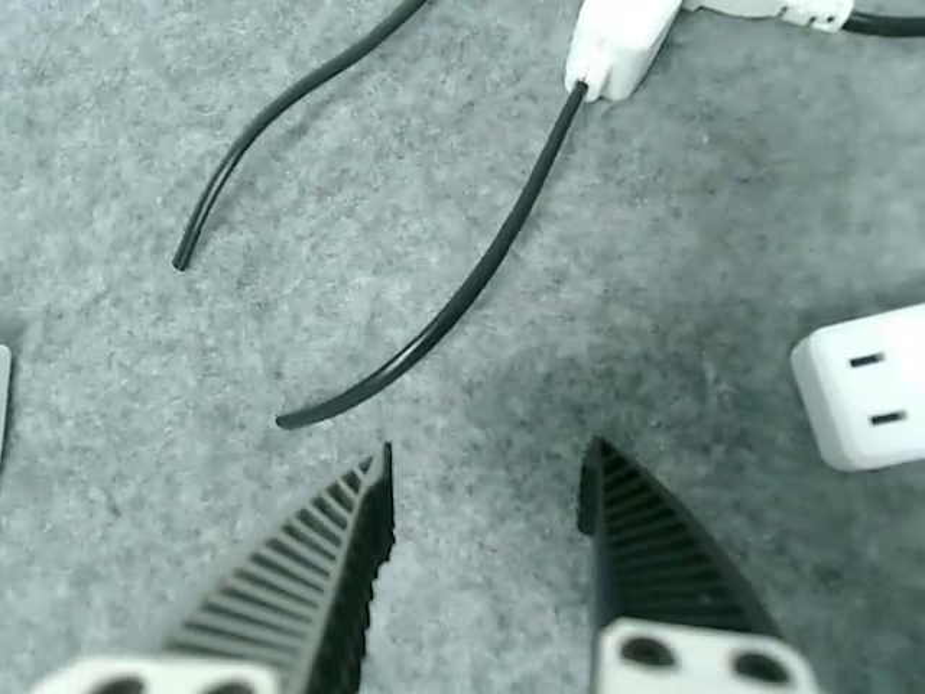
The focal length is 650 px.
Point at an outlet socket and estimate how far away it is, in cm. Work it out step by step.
Pixel: (866, 407)
Edges: (854, 320), (889, 465)
Size in pixels = √((889 − 854)² + (465 − 320)²) = 149 px
Real size ≈ 3.0 cm
Distance from the camera = focal length × real size ÷ size in pixels = 650 × 3.0 ÷ 149 = 13.1 cm
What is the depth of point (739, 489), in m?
0.15
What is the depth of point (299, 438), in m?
0.17
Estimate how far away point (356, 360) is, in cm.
17.6
